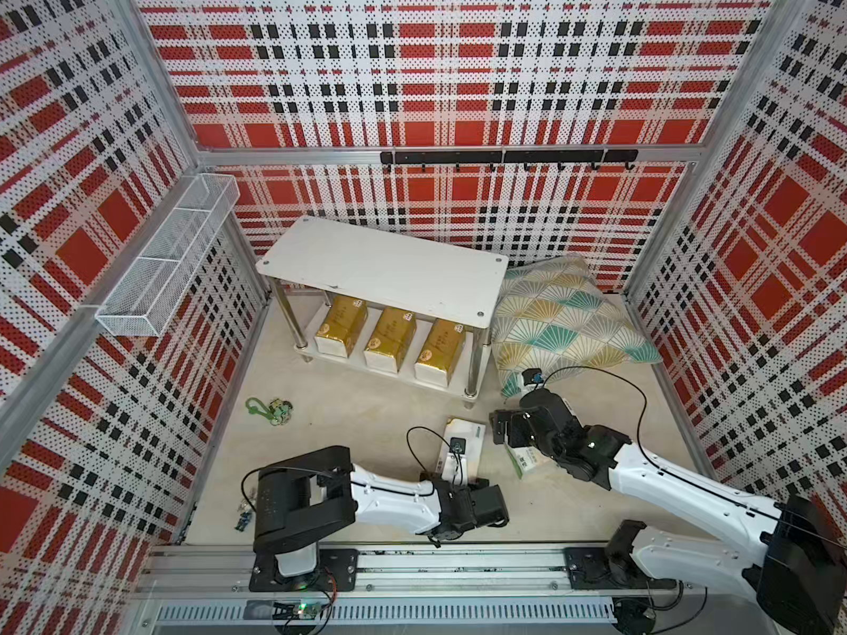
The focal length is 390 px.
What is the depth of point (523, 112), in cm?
85.9
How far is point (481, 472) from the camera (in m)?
0.863
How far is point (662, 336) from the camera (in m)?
1.130
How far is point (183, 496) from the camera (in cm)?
88.1
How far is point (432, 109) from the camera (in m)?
0.854
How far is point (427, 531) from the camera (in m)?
0.572
